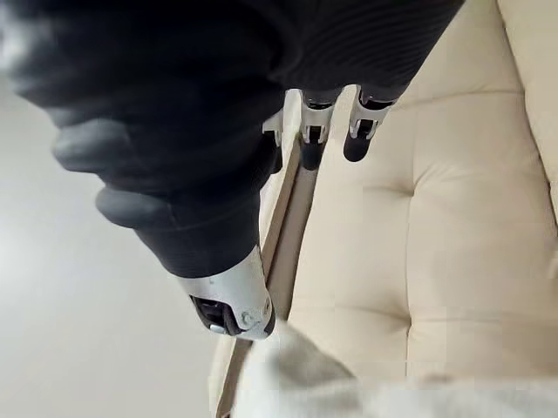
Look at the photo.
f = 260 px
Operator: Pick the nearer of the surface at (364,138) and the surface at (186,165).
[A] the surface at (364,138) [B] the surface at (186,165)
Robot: [B]
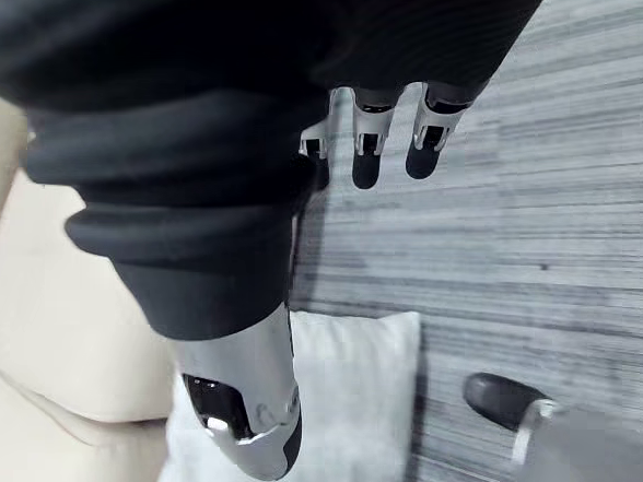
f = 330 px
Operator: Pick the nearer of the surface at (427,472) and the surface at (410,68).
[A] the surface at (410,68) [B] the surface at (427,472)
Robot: [A]
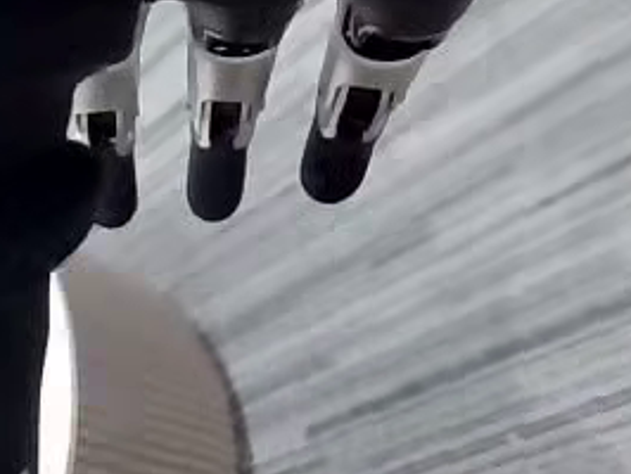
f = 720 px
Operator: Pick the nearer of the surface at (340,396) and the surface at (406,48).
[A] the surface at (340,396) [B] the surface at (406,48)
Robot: [B]
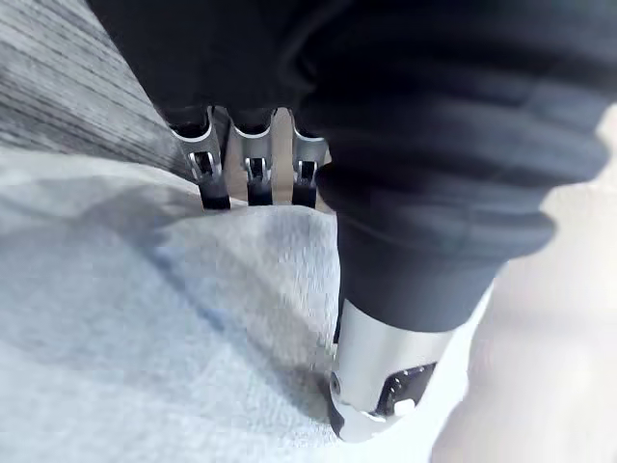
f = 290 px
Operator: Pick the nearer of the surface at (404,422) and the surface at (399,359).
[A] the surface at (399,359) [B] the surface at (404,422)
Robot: [A]
